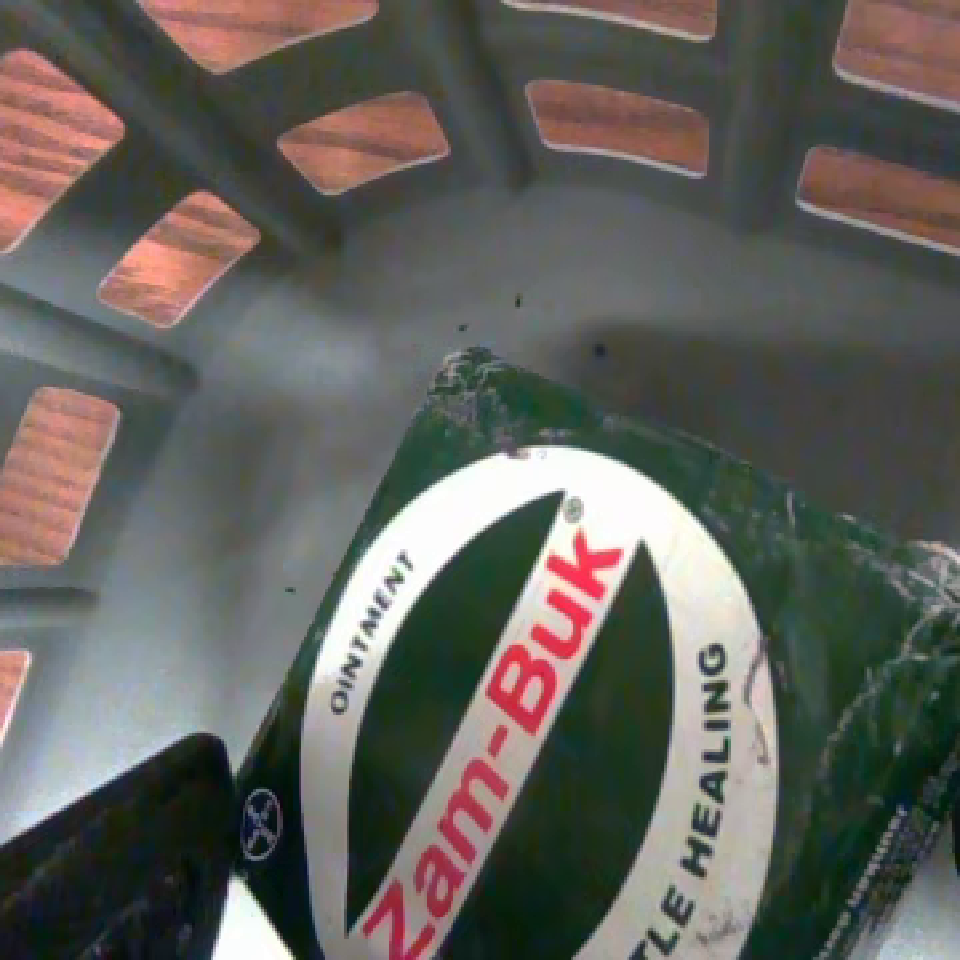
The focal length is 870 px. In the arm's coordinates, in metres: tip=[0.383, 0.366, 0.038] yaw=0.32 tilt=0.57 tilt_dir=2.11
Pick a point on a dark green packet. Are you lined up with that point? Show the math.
Dark green packet: pixel (649, 689)
Going straight down, the gripper lands at: (579, 787)
Gap right in the image ≈ 0.009 m
Gap up in the image ≈ 0.014 m
Image right, in the arm's axes = (cos(yaw), sin(yaw)) = (cos(0.32), sin(0.32)) = (0.949, 0.315)
Image up, in the arm's axes = (-sin(yaw), cos(yaw)) = (-0.315, 0.949)
Move = gap right × image right + gap up × image up = 0.009 × (0.949, 0.315) + 0.014 × (-0.315, 0.949) = (0.004, 0.016) m
Target = tip + move = (0.383, 0.366) + (0.004, 0.016) = (0.387, 0.382) m
Length of the move = √(0.004² + 0.016²) = 0.016 m
Lined up (within 0.02 m)? 0.016 < 0.02, so yes
